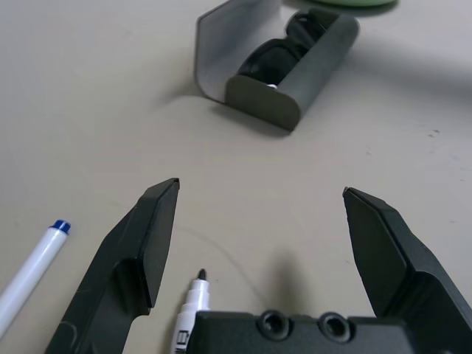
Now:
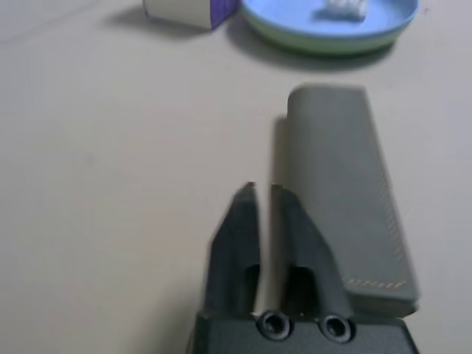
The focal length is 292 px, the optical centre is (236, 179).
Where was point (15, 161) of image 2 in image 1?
[59, 29]
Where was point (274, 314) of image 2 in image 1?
on the gripper
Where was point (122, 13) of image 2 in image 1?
out of view
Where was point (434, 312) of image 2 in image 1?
[327, 148]
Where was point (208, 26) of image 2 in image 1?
out of view
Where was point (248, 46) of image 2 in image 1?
out of view
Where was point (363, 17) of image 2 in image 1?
out of view
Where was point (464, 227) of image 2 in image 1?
[377, 111]
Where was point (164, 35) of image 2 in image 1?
out of view
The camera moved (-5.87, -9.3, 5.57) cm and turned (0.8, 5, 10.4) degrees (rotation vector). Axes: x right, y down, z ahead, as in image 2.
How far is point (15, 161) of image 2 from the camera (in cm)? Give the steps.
Match in image 1: (59, 29)
Lens distortion: small
With the camera's turn undone = (59, 29) rotated by (-0.8, -5, -10.4) degrees = (-2, 63)
Disparity in y = 63 - 161 = -98 px
Pixels from centre = 63 - 179 = -116 px
Depth = (focal length * move down - pixels from centre * move ahead) / disparity = (292 * (-9.3) - (-116) * 5.57) / (-98) = (-2715.6 - (-646.12)) / (-98) = -2069.48 / (-98) = 21.1 cm
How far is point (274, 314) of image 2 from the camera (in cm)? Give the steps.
Match in image 1: it moves with the camera, so can't triangulate
Depth by eye ≈ 6.0 cm
